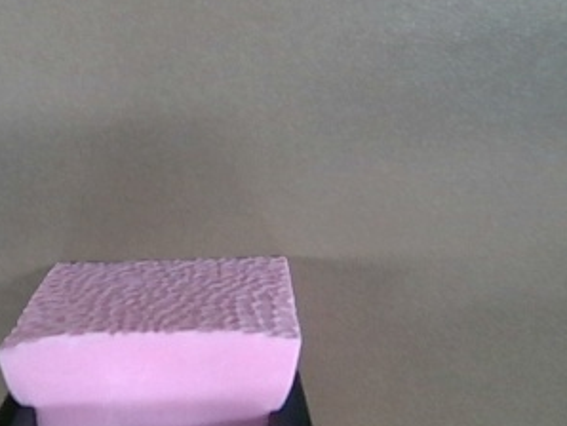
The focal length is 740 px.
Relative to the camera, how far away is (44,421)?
0.14m

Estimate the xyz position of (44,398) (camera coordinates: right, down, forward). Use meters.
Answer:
(-0.045, 0.035, 0.138)

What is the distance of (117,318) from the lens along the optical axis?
14.6 centimetres

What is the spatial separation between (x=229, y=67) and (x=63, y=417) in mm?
93

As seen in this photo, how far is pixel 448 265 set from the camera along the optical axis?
0.20 m

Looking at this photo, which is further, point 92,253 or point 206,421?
point 92,253

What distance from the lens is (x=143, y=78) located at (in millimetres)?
184

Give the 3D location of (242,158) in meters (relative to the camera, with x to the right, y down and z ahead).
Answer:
(-0.011, -0.014, 0.190)

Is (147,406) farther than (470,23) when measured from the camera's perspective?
No

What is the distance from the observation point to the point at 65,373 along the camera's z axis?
13.7cm

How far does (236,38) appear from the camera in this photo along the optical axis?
0.18m

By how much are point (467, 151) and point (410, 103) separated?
0.02 metres

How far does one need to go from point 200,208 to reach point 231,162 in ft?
0.05

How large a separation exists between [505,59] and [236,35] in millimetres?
68

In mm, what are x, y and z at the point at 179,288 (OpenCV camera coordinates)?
(-24, 17, 168)

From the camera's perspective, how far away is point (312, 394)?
0.666 ft

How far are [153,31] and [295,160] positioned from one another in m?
0.05

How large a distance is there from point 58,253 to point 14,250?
12mm

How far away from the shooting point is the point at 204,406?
13.9 cm

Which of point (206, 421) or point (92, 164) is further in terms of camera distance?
point (92, 164)

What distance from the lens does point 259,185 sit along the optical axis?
0.627 ft
